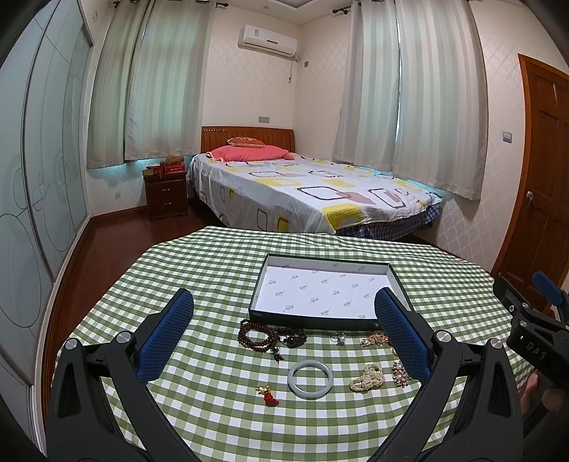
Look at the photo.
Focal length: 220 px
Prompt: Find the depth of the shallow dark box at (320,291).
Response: Roughly 1.6 ft

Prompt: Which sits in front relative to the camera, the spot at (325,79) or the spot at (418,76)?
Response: The spot at (418,76)

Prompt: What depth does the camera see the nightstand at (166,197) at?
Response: Roughly 6.5 ft

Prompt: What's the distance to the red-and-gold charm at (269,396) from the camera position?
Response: Roughly 0.8 ft

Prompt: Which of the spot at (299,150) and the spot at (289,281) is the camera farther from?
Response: The spot at (299,150)

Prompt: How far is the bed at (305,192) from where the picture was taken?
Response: Roughly 3.3 ft

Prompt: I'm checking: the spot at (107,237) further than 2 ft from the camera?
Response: Yes

